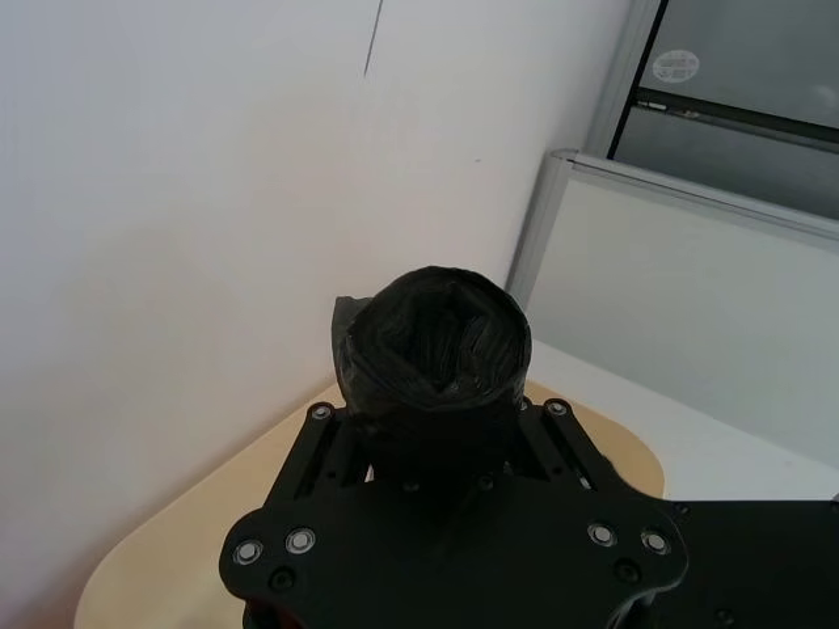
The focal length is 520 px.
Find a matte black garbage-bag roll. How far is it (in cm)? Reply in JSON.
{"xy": [433, 353], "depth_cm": 13.7}
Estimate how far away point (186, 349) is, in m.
0.261
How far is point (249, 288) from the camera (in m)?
0.282
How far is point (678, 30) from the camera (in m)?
0.715
